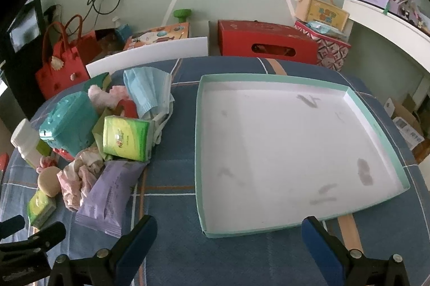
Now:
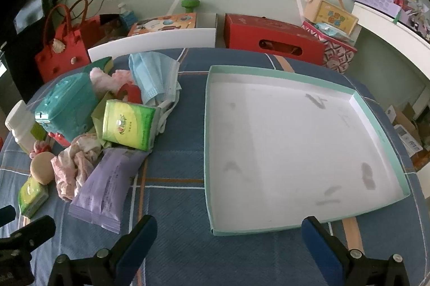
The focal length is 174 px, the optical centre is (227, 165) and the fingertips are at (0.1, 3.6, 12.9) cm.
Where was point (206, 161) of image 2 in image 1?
[197, 168]
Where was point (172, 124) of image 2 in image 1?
[168, 135]
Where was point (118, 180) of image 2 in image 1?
[118, 190]
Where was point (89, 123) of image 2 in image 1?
[90, 138]
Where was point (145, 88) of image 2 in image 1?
[140, 103]
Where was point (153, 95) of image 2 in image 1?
[148, 109]
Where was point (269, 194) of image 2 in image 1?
[263, 196]
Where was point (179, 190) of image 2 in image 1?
[177, 197]
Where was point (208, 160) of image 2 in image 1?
[199, 167]
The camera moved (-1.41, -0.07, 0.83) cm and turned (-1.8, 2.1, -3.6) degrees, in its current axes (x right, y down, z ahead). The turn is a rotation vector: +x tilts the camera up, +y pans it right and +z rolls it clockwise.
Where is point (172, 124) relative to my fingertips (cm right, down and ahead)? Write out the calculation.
Same point in image 1: (168, 135)
Lens distortion: small
With the camera's turn undone = (168, 135) rotated by (1.8, -2.1, 3.6) degrees = (163, 125)
Disparity in x = 163 - 172 = -9 px, too small to triangulate
Depth by eye ~ 20.2 cm
Right of the camera ~ -6.8 cm
Down from the camera ~ -5.1 cm
Offset = (right, down, depth) - fingertips = (-6.8, -5.1, 20.2) - (0.1, 3.6, 12.9) = (-6.9, -8.7, 7.3) cm
Would the fingertips close on that exact spot? no
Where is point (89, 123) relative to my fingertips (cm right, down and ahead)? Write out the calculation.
Same point in image 1: (90, 138)
Lens distortion: too large to triangulate
Depth by eye ~ 16.5 cm
Right of the camera ~ -17.8 cm
Down from the camera ~ -5.4 cm
Offset = (right, down, depth) - fingertips = (-17.8, -5.4, 16.5) - (0.1, 3.6, 12.9) = (-17.9, -9.0, 3.6) cm
Would the fingertips close on that exact spot? no
